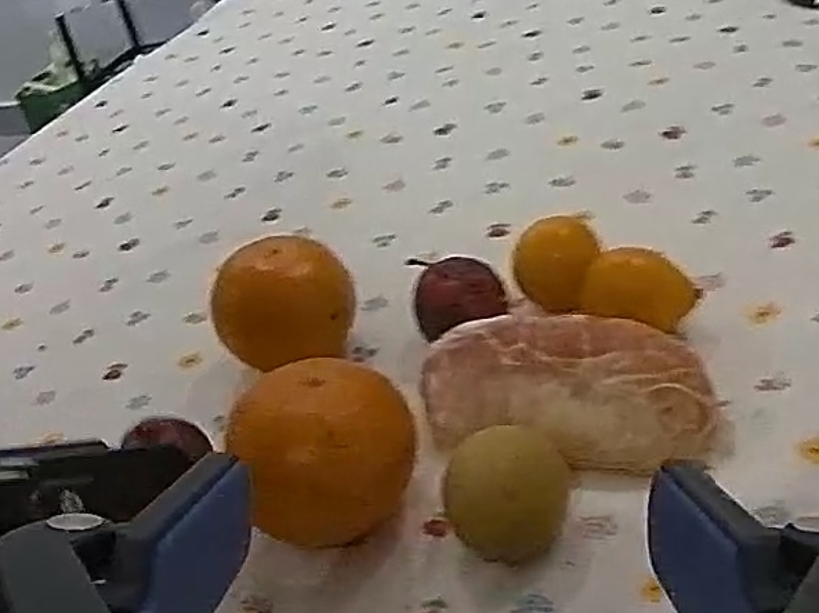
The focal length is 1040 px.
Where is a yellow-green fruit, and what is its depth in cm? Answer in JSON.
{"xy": [507, 489], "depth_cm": 19.9}
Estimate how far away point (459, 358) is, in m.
0.240
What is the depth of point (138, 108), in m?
0.488
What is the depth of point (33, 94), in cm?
217.0
